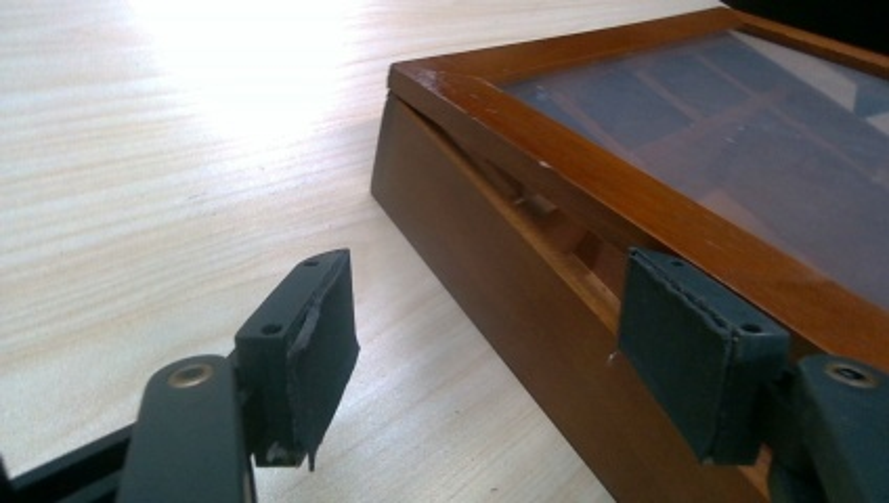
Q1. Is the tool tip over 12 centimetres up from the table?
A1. No

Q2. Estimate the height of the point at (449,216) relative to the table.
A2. About 2.9 centimetres

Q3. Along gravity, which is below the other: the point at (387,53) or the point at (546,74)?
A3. The point at (387,53)

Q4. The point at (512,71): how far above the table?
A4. About 5.6 centimetres

